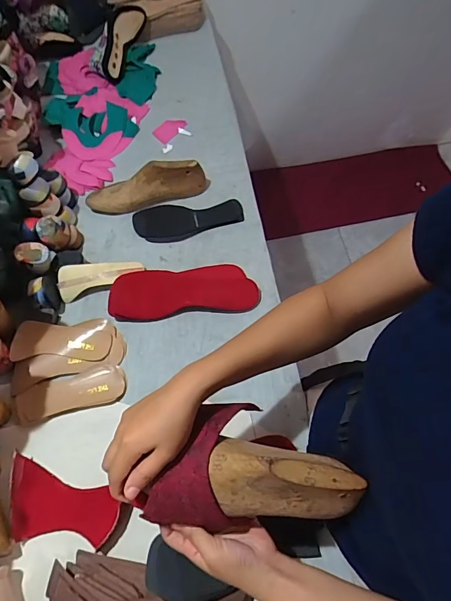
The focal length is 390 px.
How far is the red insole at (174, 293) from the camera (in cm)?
66.8
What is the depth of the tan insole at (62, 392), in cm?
60.3
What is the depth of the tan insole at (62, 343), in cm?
64.5
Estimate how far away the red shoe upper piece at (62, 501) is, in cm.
52.2
